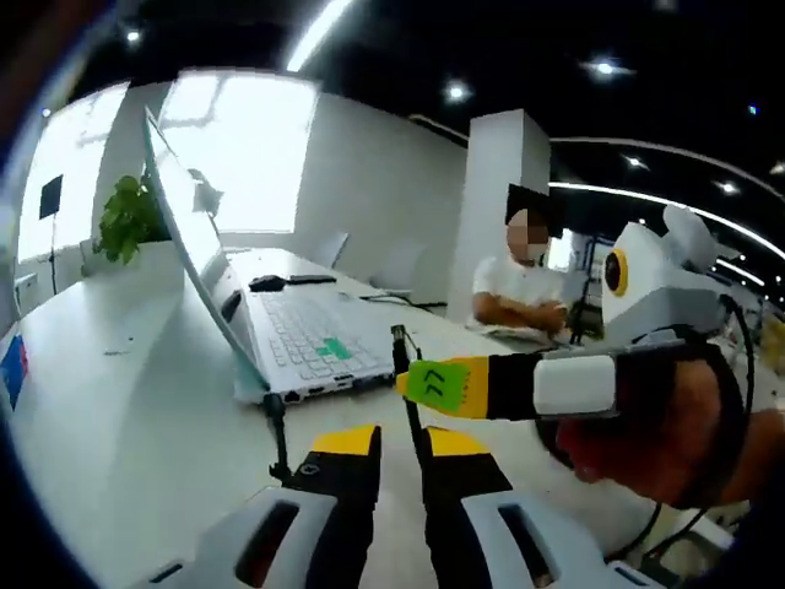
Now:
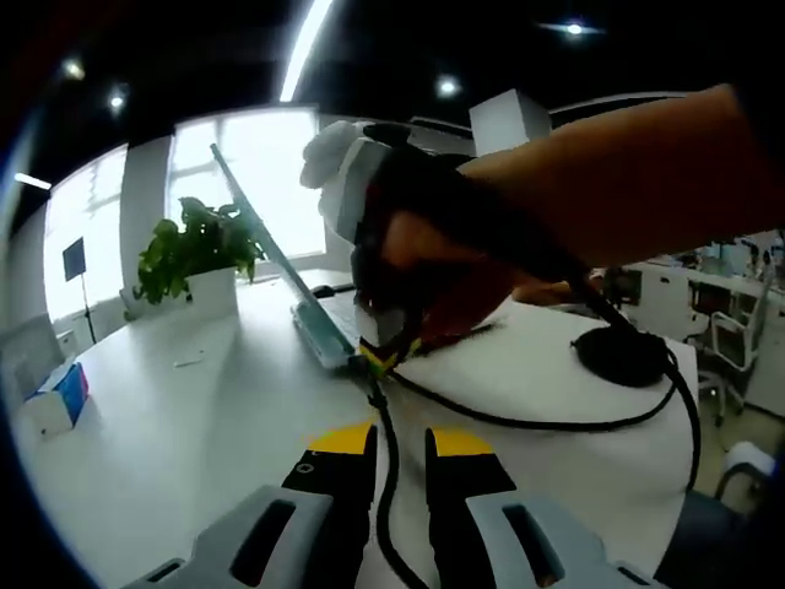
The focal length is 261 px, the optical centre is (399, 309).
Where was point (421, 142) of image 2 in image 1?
[414, 141]
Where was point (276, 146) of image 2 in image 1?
[270, 115]
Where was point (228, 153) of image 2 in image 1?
[220, 114]
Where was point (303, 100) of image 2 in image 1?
[310, 73]
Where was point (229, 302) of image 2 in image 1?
[176, 277]
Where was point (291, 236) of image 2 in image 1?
[263, 210]
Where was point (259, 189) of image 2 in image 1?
[242, 156]
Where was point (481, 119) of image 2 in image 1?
[480, 131]
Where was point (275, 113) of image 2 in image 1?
[279, 81]
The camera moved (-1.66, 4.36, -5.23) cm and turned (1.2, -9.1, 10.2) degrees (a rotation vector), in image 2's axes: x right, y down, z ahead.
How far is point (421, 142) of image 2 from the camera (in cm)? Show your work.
Same point in image 1: (414, 141)
Lens distortion: too large to triangulate
Estimated depth ≈ 282.0 cm
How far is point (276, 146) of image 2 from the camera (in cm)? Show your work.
Same point in image 1: (270, 115)
Lens distortion: too large to triangulate
Estimated depth ≈ 214.3 cm
